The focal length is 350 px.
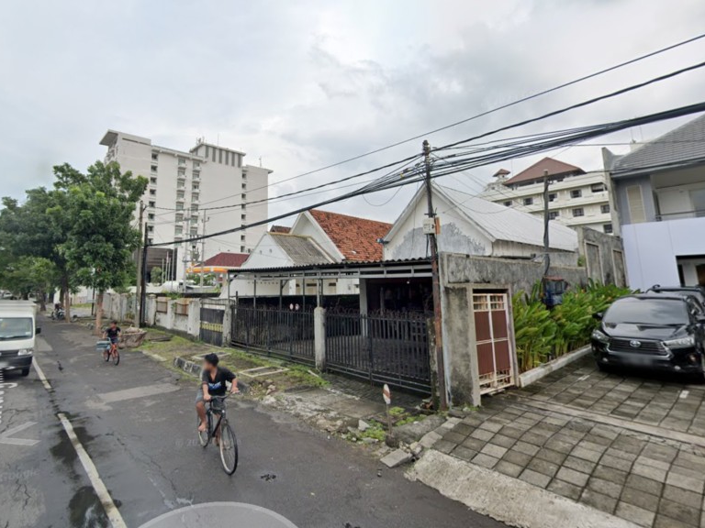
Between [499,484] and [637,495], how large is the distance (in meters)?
1.31

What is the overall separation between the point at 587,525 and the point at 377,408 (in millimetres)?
3757

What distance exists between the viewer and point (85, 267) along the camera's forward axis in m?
17.7

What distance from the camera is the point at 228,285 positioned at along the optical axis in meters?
13.6

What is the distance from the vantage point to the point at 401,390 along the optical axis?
7471 mm

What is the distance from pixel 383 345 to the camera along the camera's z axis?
7.60 m

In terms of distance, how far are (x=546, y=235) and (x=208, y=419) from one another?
12009mm

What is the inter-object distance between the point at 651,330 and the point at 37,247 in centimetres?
2893

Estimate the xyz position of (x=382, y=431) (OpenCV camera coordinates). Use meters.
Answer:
(0.48, 2.67, 5.51)

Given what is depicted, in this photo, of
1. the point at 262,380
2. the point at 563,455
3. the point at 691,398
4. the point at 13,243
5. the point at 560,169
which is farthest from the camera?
the point at 560,169

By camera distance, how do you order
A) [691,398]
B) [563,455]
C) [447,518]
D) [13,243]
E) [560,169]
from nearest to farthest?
[447,518] → [563,455] → [691,398] → [13,243] → [560,169]

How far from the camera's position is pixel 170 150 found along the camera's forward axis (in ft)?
189

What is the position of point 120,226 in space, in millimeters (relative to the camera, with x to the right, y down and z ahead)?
(-12188, -1955, 18385)

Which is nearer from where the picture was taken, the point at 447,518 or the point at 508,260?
the point at 447,518

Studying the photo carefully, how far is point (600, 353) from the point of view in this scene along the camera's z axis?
7.51m

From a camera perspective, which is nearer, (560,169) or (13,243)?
(13,243)

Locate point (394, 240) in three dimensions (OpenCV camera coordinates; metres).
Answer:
(2.04, -1.13, 16.70)

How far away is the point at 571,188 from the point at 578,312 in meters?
41.1

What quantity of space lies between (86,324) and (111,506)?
25.7m

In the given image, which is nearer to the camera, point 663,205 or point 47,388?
point 47,388

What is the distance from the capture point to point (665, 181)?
16027mm

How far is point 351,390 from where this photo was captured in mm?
7676

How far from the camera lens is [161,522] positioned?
340 centimetres
